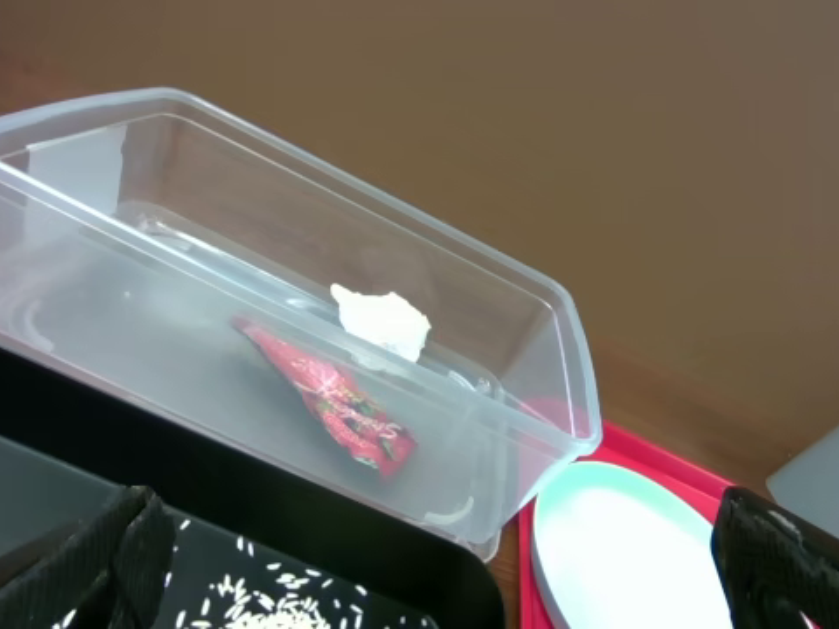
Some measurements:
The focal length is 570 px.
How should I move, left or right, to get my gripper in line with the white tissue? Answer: left
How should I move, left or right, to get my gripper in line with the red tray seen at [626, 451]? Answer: right
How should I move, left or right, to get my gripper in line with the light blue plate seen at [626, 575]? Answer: right
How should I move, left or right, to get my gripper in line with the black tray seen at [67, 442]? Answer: left
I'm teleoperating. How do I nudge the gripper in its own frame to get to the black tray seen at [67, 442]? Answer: left: 6.4 inches; down: 3.3 inches; forward: 4.9 inches
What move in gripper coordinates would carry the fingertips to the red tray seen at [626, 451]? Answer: right: 5.9 inches; down: 9.2 inches; forward: 11.8 inches
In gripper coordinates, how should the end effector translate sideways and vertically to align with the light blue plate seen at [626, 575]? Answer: right: 4.4 inches; down: 8.9 inches
